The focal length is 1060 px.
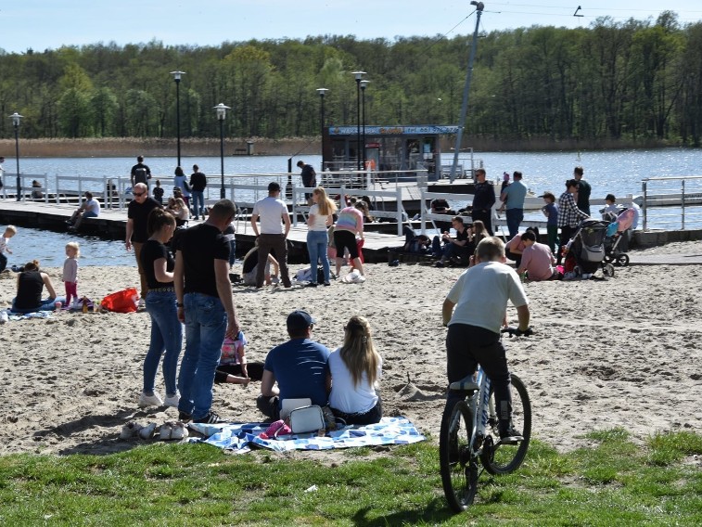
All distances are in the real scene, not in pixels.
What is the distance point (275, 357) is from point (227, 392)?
1.65 metres

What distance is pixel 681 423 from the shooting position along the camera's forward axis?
7700mm

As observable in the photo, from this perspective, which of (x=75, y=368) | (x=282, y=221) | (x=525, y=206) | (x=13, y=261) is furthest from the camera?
(x=13, y=261)

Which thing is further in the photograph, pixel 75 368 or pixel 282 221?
pixel 282 221

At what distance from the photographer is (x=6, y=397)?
30.2 feet

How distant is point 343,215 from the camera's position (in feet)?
58.2

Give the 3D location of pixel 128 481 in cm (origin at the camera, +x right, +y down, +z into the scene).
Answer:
(-138, 135, 659)

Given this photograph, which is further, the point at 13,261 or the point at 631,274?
the point at 13,261

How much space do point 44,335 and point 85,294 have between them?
4.58 metres

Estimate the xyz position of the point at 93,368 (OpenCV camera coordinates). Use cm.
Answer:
(-255, 104, 1050)

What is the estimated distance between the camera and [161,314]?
8.38 metres

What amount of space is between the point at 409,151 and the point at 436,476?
4700 cm

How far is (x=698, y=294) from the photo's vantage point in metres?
14.3

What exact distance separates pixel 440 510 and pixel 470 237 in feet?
45.0

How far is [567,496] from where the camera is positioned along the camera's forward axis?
5.96 meters

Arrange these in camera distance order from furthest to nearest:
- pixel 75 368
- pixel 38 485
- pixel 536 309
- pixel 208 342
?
pixel 536 309 > pixel 75 368 > pixel 208 342 > pixel 38 485

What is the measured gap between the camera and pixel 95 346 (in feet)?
38.7

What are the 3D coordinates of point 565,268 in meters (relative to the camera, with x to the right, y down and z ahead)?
(3.42, 0.08, 17.06)

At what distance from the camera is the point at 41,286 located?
14.5 meters

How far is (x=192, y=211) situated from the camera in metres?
32.2

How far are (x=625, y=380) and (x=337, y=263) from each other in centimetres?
948

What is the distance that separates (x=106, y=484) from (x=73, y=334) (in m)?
6.47

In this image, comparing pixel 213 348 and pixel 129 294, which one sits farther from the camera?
pixel 129 294
